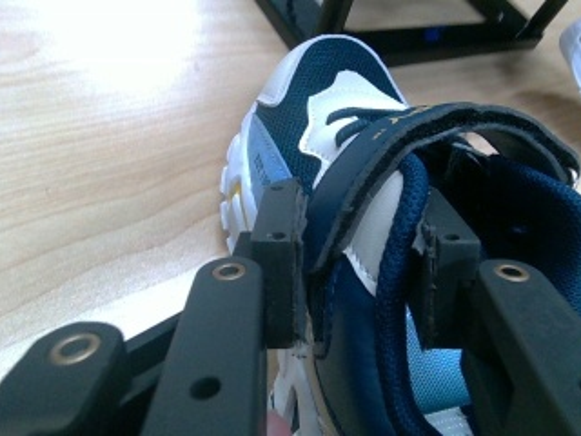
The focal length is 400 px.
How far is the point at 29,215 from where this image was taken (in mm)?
164

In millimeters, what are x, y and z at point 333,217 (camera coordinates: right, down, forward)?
(9, 0, 83)

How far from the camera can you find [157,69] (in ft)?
0.73

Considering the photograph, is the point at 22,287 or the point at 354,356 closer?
the point at 354,356

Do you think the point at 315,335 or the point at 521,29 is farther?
the point at 521,29

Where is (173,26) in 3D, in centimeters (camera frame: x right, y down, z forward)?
(-7.1, -11.7, 24.6)

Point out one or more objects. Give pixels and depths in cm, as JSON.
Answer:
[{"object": "shoe", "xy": [329, 137], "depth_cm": 12.6}]

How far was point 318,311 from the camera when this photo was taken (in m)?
0.09

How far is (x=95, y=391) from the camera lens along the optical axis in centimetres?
5.4

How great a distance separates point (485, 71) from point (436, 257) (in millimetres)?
302

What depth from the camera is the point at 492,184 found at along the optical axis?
0.326ft

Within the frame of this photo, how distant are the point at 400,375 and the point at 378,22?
1.004 ft

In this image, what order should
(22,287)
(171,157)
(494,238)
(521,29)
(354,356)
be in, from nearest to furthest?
(354,356)
(494,238)
(22,287)
(171,157)
(521,29)

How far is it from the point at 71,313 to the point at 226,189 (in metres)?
0.07

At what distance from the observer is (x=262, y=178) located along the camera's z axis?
137 millimetres

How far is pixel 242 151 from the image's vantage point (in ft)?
0.52

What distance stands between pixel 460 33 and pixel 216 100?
21.9 centimetres

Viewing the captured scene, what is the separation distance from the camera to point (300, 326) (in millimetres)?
86
